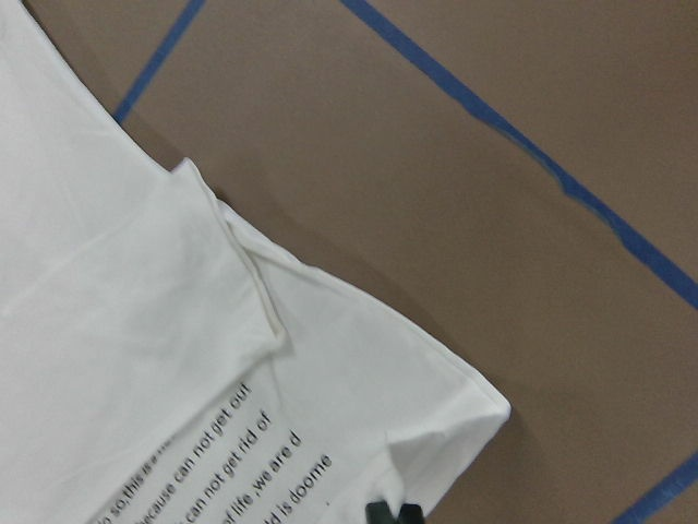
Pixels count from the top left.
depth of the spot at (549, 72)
275 mm
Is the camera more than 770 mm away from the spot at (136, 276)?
no
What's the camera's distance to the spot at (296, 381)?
317 mm
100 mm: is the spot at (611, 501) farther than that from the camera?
yes
